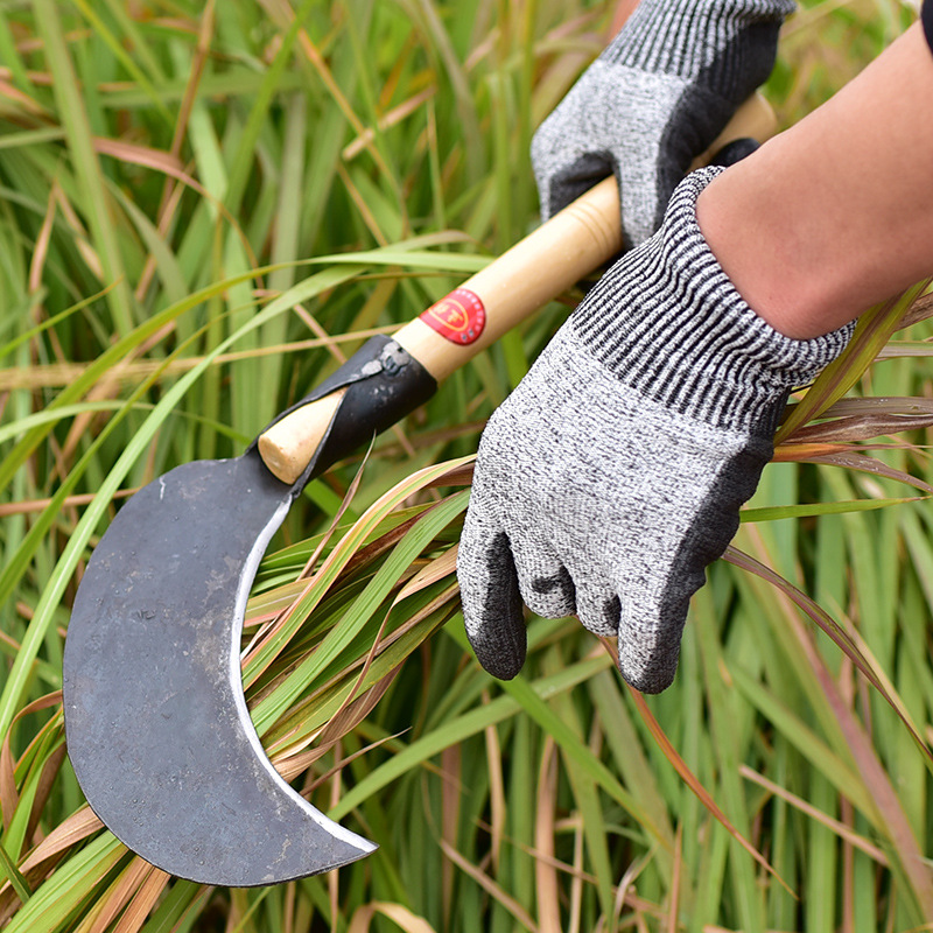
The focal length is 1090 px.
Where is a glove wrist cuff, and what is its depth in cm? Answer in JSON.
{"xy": [696, 329], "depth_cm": 40.0}
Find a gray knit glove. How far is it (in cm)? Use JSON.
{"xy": [629, 456], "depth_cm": 40.9}
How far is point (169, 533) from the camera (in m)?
0.48
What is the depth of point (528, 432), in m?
0.42
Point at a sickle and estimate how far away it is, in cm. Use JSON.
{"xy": [203, 579], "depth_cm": 46.6}
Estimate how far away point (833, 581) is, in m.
0.60
